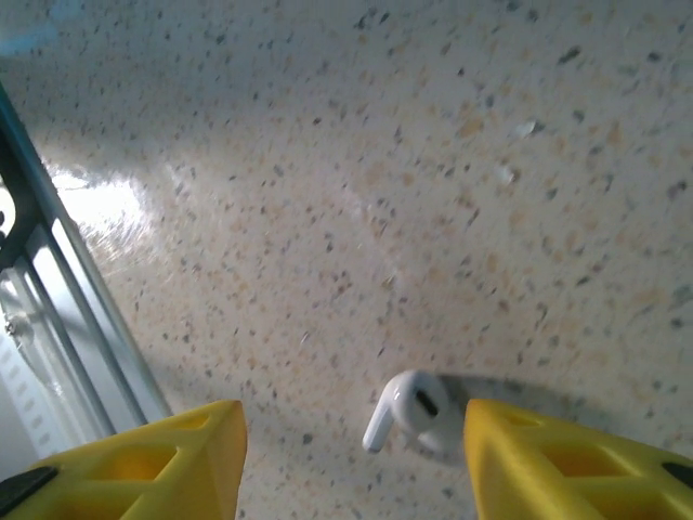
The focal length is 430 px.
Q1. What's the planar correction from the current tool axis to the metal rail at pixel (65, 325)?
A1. You'd move 147 mm to the left and 51 mm down.

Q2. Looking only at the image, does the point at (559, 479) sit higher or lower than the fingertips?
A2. The point at (559, 479) is lower in the image.

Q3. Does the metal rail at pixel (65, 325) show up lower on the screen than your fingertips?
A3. No.

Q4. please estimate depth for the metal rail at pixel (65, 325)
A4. It's roughly 216 mm from the lens.

